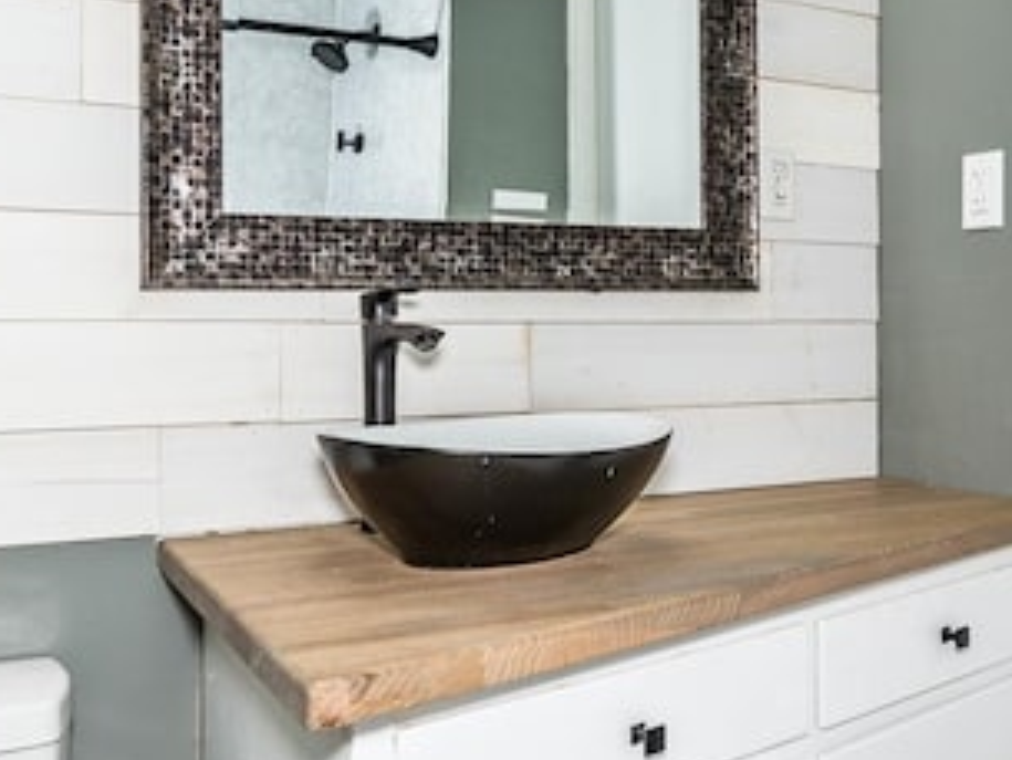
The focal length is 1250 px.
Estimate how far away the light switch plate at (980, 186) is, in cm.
184.9
